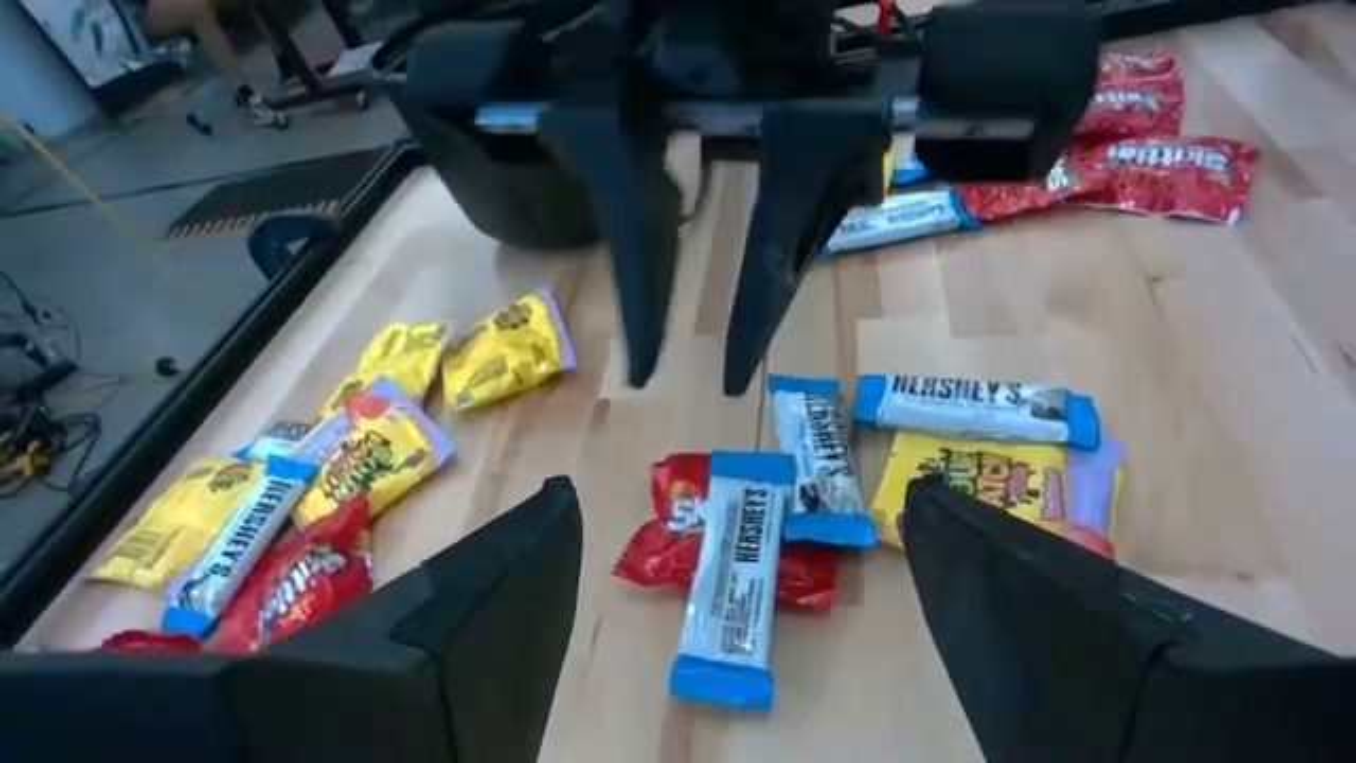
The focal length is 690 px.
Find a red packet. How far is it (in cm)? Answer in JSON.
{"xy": [683, 556], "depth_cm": 25.9}
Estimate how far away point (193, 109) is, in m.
4.460
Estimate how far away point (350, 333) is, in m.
0.462
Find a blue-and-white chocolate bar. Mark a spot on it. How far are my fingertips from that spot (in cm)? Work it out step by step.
Where the fingertips would meet: pixel (747, 508), depth: about 11.0 cm
Blue-and-white chocolate bar: pixel (725, 573), depth: about 24.2 cm
Ahead = object depth - fingertip depth = 24.2 - 11.0 = 13.2 cm
Right of the fingertips: about 0.5 cm
Down from the fingertips: about 4.6 cm
Distance = sqrt(ahead^2 + right^2 + down^2) = sqrt(13.2^2 + 0.5^2 + 4.6^2) = 14.0 cm
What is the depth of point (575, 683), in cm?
24.8
